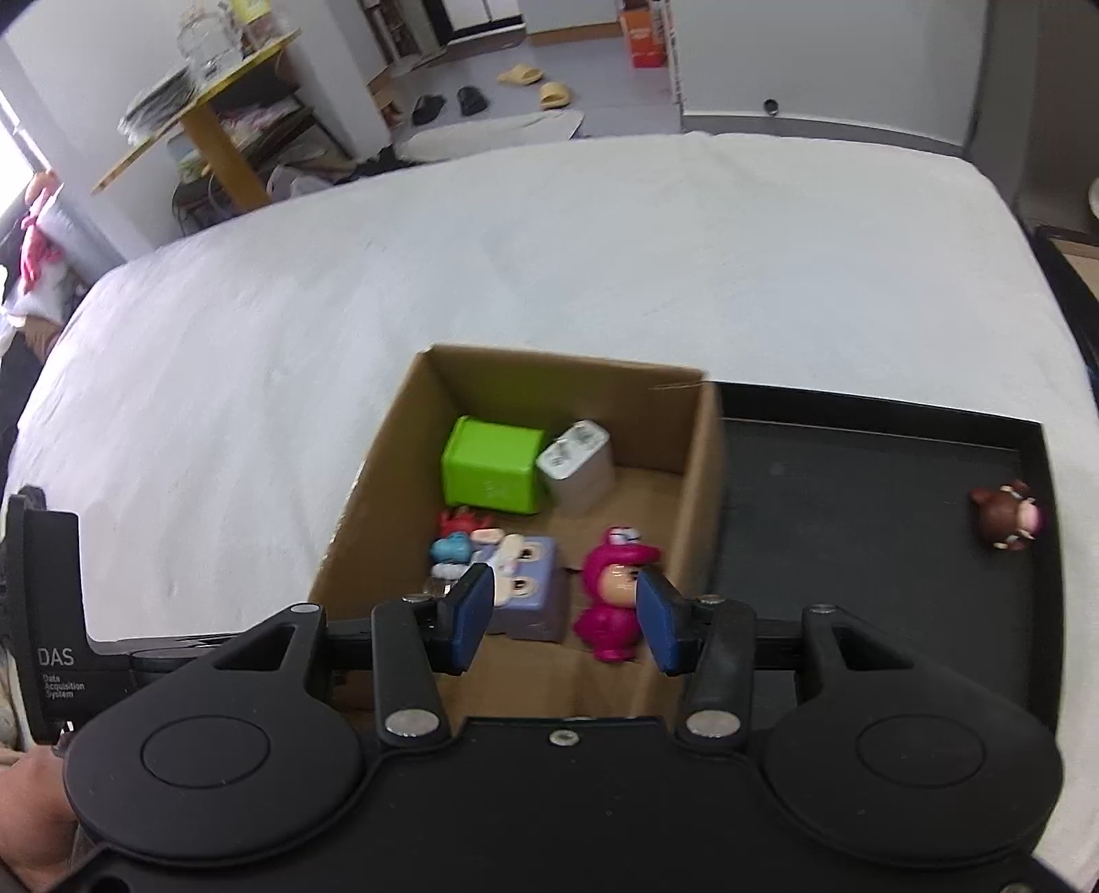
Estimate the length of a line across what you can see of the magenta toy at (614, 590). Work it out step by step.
Actual size ≈ 7.0 cm
Endpoints: (597, 659), (630, 528)
Size in pixels = sqrt((630 - 597)^2 + (659 - 528)^2) = 135 px
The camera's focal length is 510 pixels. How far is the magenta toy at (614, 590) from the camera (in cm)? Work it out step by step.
Distance from the camera = focal length * actual size / size in pixels = 510 * 7.0 / 135 = 26.4 cm
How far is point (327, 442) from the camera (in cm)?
39.1
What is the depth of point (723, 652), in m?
0.074
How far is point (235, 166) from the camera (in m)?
0.828
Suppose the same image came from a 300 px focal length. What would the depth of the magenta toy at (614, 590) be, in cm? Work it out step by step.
Distance from the camera = focal length * actual size / size in pixels = 300 * 7.0 / 135 = 15.6 cm
